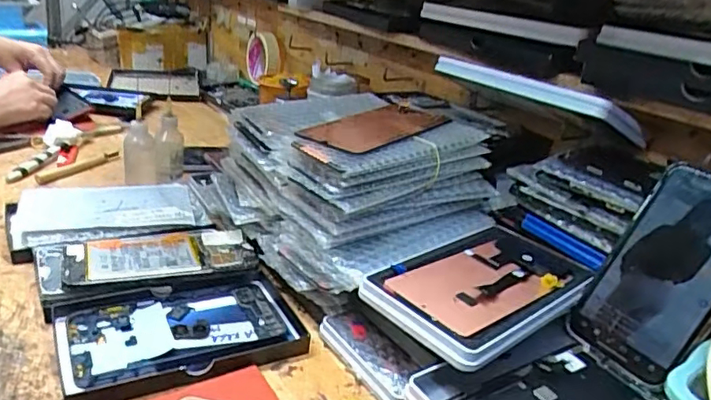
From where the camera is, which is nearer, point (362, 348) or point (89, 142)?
point (362, 348)

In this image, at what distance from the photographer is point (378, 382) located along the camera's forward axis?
1.280 feet

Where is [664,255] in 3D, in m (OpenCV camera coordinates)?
(0.208, 0.037, 0.394)

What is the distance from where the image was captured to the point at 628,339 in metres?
0.397

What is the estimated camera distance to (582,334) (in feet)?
1.365

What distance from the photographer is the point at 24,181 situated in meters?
0.590

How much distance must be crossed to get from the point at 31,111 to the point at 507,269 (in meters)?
0.644

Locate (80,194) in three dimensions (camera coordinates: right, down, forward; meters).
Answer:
(-0.279, -0.005, 0.528)

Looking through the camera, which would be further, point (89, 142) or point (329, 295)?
point (89, 142)

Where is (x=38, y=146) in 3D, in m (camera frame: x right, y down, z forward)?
(-0.418, -0.070, 0.676)

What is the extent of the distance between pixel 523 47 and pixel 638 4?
0.091 m

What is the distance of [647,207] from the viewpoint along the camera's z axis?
1.338ft

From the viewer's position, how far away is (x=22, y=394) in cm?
33.8

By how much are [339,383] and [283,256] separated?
0.119 metres

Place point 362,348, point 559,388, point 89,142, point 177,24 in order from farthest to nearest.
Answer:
point 177,24 → point 89,142 → point 362,348 → point 559,388

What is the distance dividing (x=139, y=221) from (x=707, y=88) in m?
0.464

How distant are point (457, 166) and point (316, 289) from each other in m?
0.159

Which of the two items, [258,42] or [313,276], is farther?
[258,42]

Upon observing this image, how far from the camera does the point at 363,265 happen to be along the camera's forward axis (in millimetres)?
415

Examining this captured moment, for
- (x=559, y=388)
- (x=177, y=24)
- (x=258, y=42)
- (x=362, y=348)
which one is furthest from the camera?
(x=177, y=24)

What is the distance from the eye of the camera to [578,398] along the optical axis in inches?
14.47

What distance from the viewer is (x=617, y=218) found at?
1.415 feet

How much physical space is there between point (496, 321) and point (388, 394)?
0.293ft
